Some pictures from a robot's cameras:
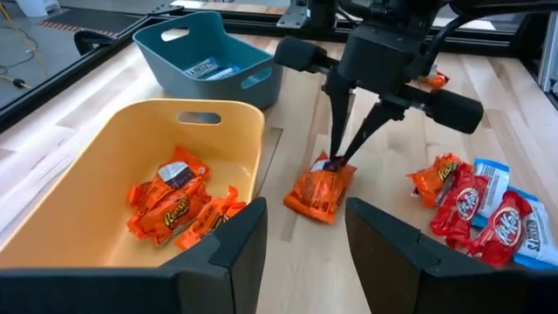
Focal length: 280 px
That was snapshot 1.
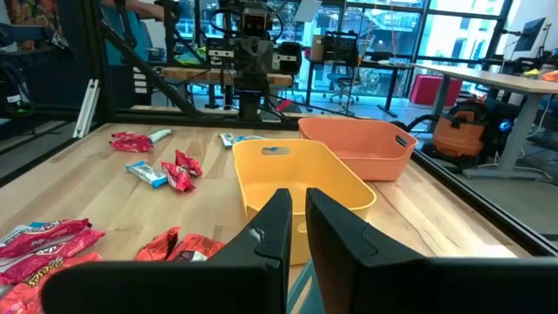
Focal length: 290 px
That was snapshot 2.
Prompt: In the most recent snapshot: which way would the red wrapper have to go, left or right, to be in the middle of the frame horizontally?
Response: Right

